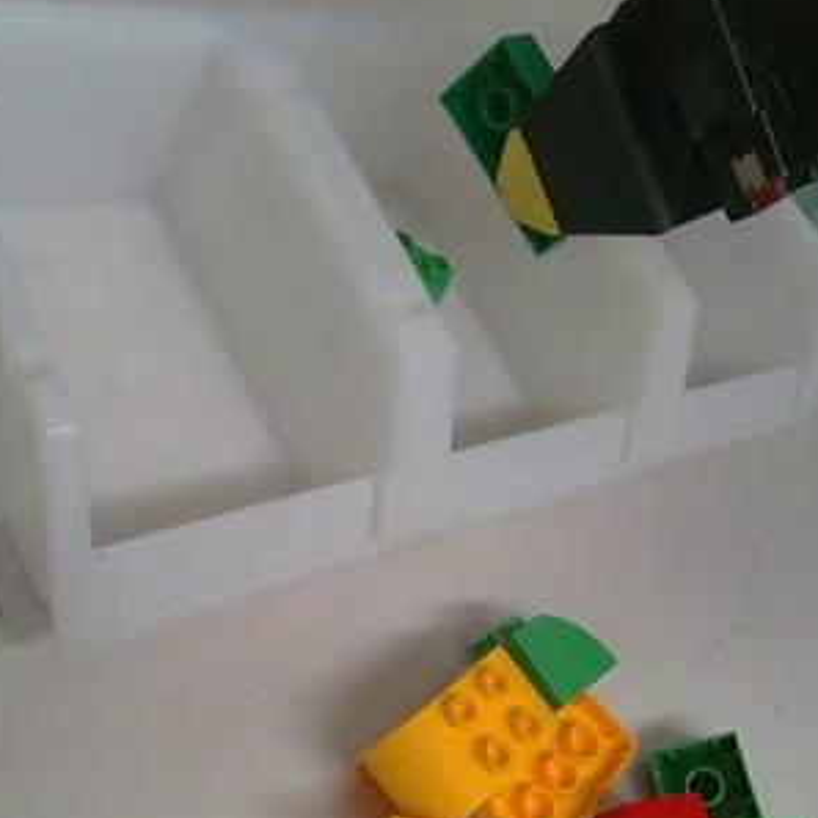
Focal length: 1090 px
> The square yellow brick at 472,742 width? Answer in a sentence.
I'd say 31 millimetres.
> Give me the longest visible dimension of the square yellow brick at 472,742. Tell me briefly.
55 millimetres end to end.
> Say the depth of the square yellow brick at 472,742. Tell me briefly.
Roughly 313 millimetres from the viewpoint.
